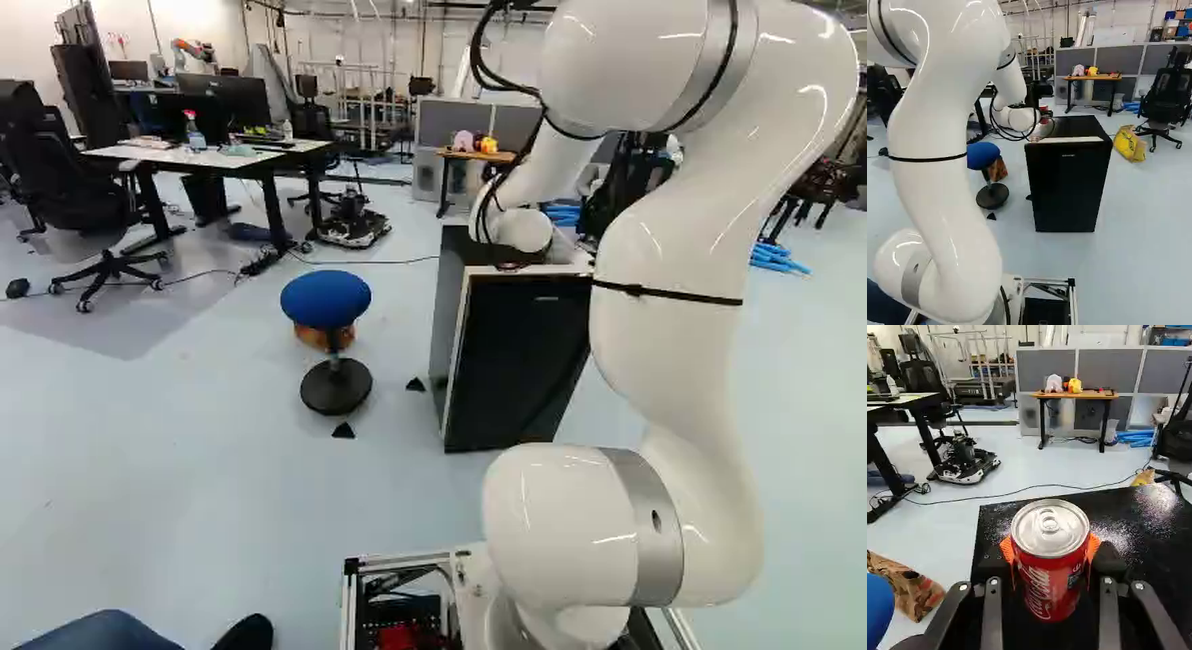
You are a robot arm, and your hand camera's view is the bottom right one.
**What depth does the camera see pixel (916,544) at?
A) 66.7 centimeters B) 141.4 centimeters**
B

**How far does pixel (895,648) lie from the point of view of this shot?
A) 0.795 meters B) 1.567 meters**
A

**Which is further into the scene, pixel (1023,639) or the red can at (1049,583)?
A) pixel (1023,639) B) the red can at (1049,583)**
A

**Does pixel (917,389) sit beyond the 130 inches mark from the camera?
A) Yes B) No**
B

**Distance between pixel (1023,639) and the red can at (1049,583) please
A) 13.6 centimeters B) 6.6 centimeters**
A

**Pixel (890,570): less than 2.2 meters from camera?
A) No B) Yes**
B

